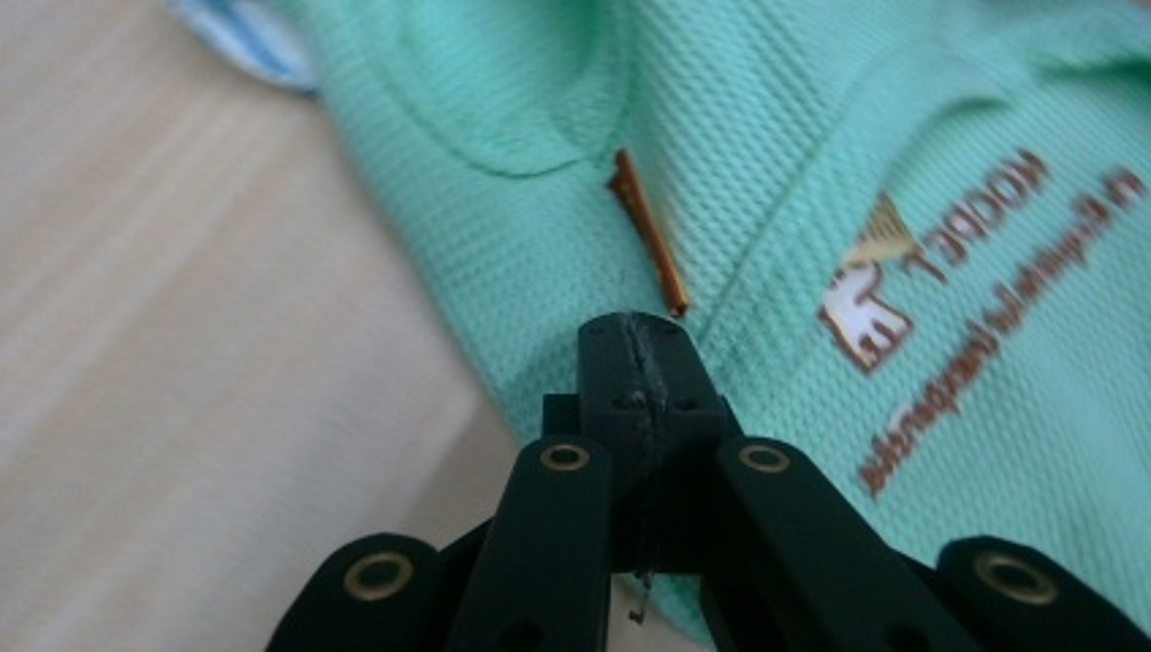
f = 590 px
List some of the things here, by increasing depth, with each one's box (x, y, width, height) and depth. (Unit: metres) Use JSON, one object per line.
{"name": "brown stick", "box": [608, 149, 82, 169], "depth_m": 0.123}
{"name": "teal baby garment", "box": [269, 0, 882, 630], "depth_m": 0.125}
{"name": "blue white cloth", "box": [168, 0, 150, 92], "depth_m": 0.129}

